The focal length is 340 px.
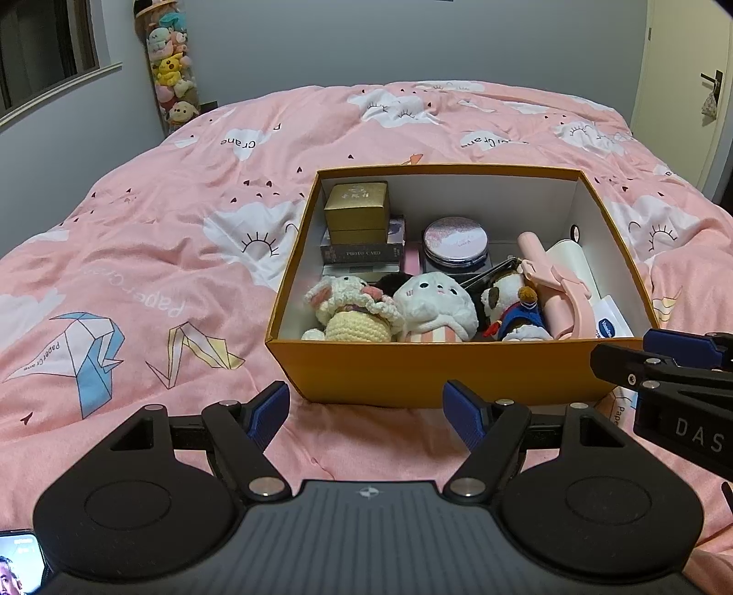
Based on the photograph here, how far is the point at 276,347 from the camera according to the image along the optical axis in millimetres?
227

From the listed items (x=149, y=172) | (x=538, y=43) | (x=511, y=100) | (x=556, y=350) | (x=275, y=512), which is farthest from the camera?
(x=538, y=43)

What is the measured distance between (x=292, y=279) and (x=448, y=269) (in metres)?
0.161

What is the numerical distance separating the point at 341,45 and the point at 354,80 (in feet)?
0.800

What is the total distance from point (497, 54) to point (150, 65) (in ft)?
6.952

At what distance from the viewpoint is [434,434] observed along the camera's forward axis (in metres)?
0.286

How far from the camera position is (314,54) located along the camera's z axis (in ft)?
5.214

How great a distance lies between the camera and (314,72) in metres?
1.674

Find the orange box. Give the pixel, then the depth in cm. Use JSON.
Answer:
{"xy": [448, 368], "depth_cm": 23.0}

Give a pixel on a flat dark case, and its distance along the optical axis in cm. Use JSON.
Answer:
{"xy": [362, 249], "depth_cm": 34.7}

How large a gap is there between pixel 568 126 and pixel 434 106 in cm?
37.6

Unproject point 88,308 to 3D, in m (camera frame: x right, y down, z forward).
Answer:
(-0.270, 0.003, 0.248)

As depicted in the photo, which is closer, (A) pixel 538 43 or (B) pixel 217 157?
(B) pixel 217 157

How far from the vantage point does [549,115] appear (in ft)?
2.638

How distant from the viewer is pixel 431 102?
2.586ft

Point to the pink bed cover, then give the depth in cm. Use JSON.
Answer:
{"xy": [137, 255], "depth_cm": 35.2}

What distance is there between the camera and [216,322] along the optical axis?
0.330 metres

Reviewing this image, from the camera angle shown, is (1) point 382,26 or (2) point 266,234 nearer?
(2) point 266,234

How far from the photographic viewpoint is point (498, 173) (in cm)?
31.9

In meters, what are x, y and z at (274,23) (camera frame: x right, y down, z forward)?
(-0.539, -1.643, 1.414)
